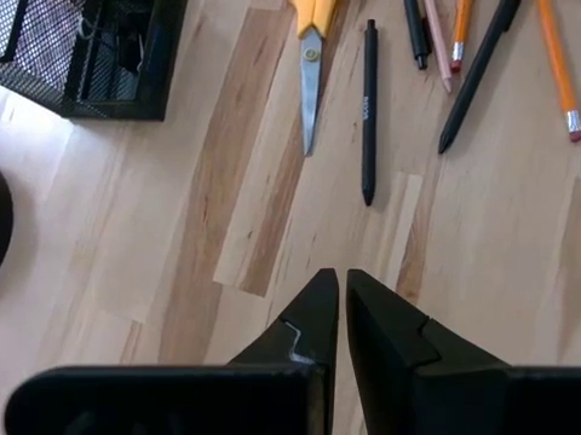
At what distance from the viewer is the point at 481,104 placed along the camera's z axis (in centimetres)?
27.4

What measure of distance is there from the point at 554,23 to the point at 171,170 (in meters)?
0.31

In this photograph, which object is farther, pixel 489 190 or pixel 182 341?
pixel 182 341

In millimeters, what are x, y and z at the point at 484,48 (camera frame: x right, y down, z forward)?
(140, -122, 274)

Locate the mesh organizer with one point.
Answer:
(69,54)

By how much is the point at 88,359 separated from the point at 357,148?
270 millimetres

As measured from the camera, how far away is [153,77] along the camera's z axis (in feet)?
1.09

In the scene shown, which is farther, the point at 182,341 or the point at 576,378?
the point at 182,341

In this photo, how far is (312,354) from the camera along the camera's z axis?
61 millimetres

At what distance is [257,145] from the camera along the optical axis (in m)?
0.32

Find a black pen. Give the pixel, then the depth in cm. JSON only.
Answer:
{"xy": [369, 115], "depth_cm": 28.8}

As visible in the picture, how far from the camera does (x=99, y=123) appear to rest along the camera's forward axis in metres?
0.36

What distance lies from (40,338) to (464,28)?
1.374 ft

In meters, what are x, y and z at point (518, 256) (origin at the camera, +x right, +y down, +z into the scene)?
(0.150, 0.026, 0.248)

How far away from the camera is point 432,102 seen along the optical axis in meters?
0.28

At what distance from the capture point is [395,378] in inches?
2.55

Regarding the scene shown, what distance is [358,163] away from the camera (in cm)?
28.9

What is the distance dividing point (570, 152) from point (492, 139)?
2.00 inches

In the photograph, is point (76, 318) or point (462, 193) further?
point (76, 318)
